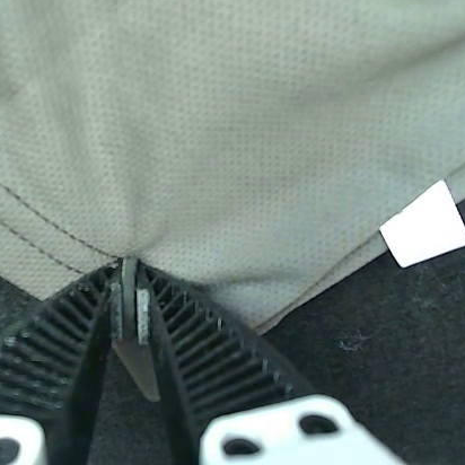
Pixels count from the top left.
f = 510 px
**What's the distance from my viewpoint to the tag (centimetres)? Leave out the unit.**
14.5

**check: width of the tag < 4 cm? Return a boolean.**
true

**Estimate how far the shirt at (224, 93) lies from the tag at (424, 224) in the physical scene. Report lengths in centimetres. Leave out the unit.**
6.8

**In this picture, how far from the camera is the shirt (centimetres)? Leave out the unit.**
13.4

